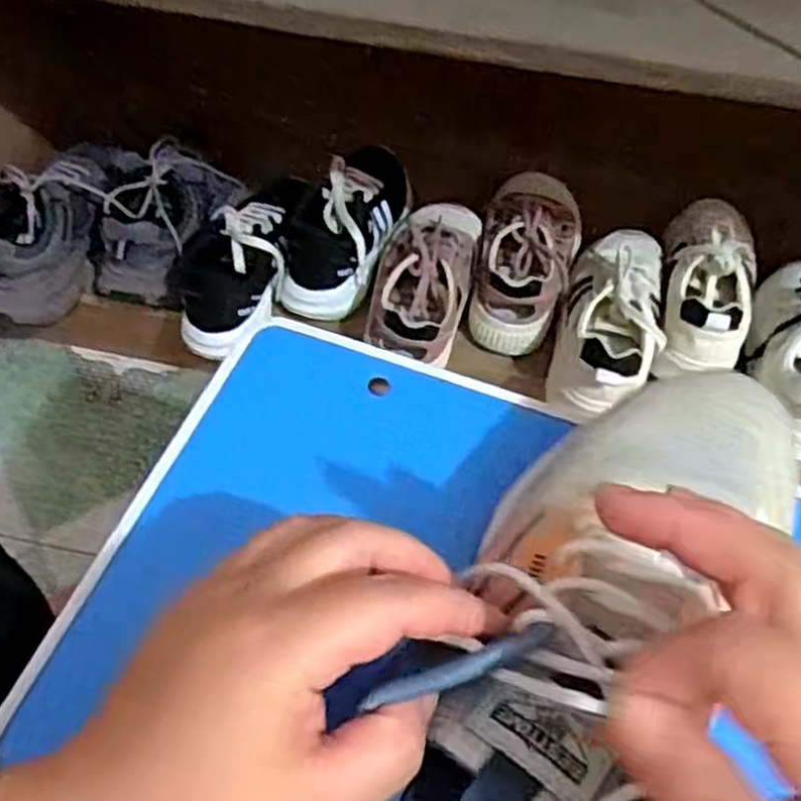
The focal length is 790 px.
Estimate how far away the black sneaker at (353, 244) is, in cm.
85.3
